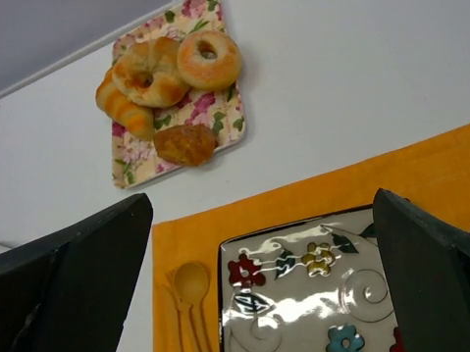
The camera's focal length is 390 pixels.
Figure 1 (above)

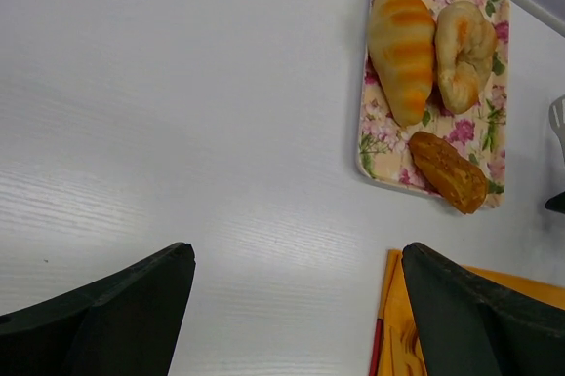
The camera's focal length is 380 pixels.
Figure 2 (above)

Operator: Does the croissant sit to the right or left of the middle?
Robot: right
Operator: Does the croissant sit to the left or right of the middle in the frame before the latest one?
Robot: left
